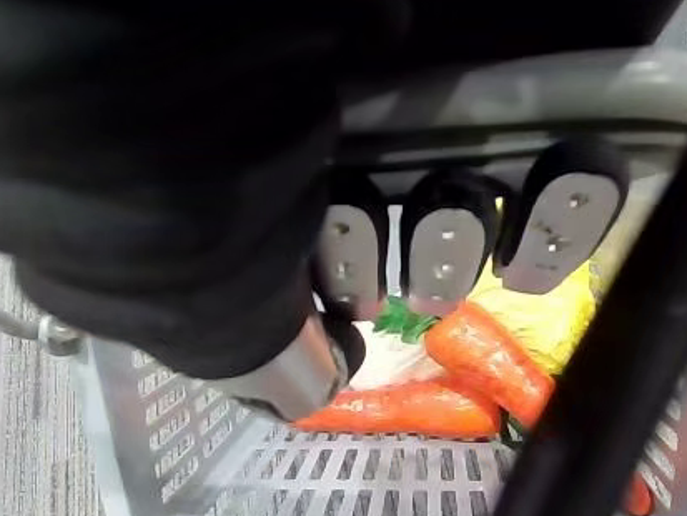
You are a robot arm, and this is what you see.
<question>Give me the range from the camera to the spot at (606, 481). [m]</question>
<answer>0.057 m.</answer>
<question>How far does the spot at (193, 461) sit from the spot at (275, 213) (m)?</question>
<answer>0.249 m.</answer>
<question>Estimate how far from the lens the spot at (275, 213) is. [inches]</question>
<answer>2.8 in.</answer>
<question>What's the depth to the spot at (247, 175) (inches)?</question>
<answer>2.6 in.</answer>
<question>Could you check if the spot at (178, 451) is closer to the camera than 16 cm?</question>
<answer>No.</answer>
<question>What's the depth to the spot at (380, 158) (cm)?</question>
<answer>9.4 cm.</answer>
